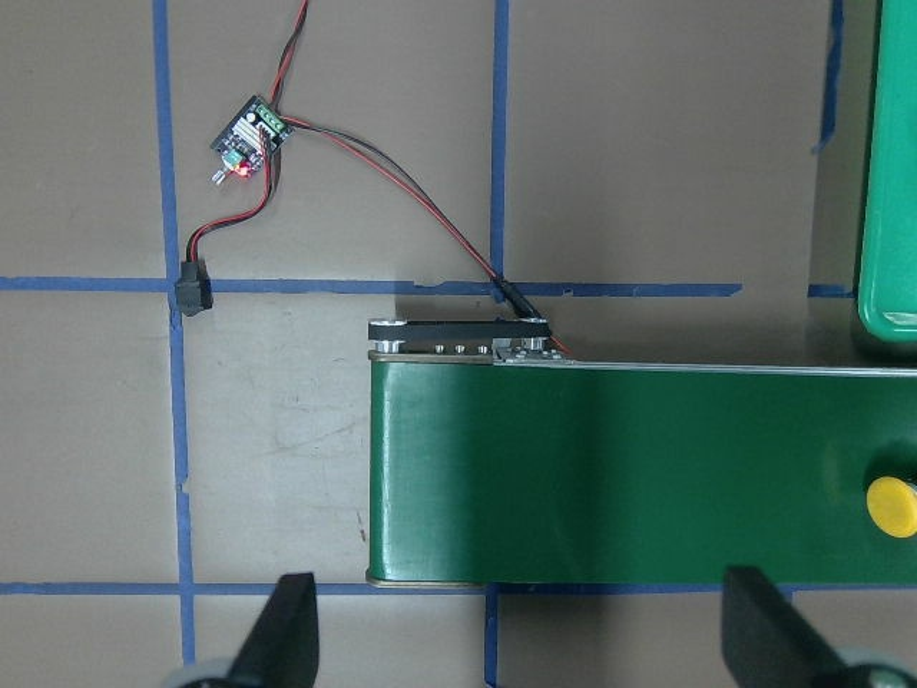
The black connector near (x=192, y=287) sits 474 millimeters from the camera.
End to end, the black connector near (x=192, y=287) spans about 38 millimeters.
